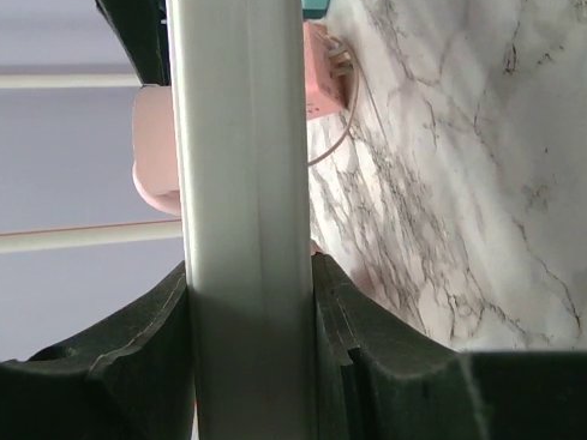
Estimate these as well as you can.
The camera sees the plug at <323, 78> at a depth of 0.368m.
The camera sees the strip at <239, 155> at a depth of 0.108m.
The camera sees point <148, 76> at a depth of 0.179m.
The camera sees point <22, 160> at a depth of 0.776m.
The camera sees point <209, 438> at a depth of 0.117m.
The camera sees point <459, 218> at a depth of 0.259m.
